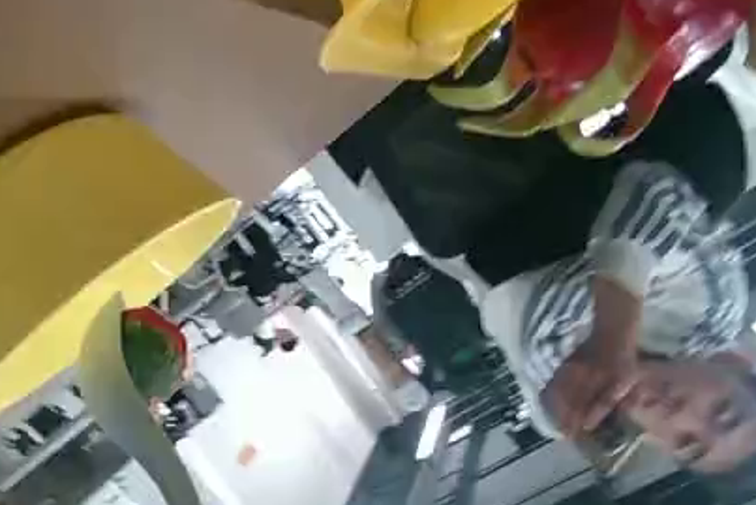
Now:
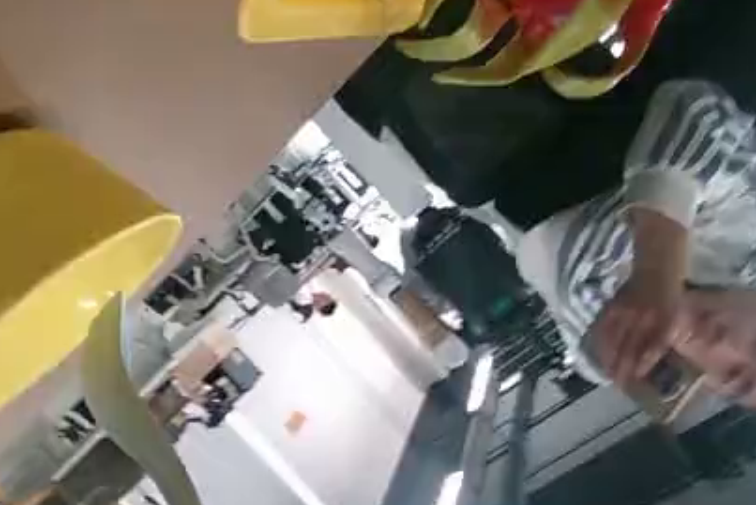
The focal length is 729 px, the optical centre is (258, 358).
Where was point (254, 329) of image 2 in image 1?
[214, 358]
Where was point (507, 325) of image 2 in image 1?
[466, 375]
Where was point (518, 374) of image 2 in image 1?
[469, 426]
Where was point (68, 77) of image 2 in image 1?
[154, 81]
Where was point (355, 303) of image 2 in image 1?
[315, 342]
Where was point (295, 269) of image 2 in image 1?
[260, 302]
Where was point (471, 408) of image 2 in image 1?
[421, 456]
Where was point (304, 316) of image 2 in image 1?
[265, 350]
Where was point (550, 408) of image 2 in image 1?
[497, 462]
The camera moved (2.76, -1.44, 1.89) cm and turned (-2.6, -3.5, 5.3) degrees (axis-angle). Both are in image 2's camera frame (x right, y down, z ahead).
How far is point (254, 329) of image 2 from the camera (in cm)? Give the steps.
In image 1: (214, 358)
Lens distortion: small
Without the rotation = (214, 358) rotated by (2.6, 3.5, -5.3) degrees = (257, 327)
Shift in x = 257 − 254 = 3 px, too small to triangulate
Estimated depth ≈ 644.0 cm
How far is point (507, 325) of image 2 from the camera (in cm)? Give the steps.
In image 1: (466, 375)
Lens distortion: small
Without the rotation = (466, 375) rotated by (2.6, 3.5, -5.3) degrees = (514, 320)
Shift in x = 514 − 507 = 7 px, too small to triangulate
Estimated depth ≈ 207.0 cm
